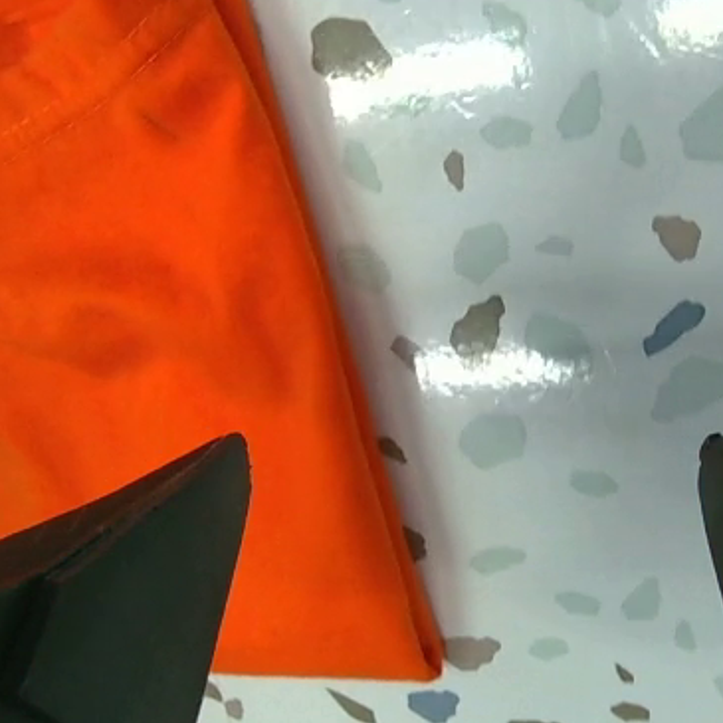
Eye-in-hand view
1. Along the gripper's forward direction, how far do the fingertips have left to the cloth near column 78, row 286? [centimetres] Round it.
The along-axis distance from the fingertips to the cloth near column 78, row 286 works out to 7 centimetres.
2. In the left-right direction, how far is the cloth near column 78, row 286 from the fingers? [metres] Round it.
The TCP must translate sideways to align with the cloth near column 78, row 286, by 0.11 metres to the left.
